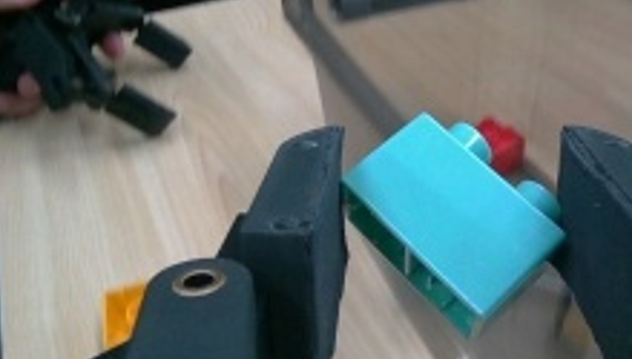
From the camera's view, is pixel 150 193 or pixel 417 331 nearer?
pixel 417 331

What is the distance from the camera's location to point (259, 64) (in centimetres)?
50.6

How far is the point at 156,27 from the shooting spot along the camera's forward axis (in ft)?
1.613

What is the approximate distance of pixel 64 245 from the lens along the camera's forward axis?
36.6 centimetres

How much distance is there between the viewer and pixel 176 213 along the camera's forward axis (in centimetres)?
37.8

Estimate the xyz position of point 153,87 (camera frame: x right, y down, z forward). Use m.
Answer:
(-0.121, -0.071, 0.492)

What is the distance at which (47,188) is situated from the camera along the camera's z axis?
1.333 feet

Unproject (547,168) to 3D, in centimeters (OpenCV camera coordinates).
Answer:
(14.3, -0.7, 37.0)

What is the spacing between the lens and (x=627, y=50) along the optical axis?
293mm

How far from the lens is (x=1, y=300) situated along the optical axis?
13.39 inches

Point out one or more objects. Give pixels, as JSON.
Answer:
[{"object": "red brick", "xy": [498, 142]}, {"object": "teal brick", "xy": [452, 216]}]

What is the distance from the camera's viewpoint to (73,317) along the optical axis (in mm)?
326

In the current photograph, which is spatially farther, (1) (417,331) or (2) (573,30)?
(2) (573,30)

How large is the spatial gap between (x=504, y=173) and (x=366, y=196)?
0.294 metres

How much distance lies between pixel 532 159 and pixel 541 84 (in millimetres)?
49

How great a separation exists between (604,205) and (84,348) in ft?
0.929

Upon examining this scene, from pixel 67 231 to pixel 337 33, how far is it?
189 millimetres

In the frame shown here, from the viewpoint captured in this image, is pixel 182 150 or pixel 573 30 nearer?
pixel 573 30
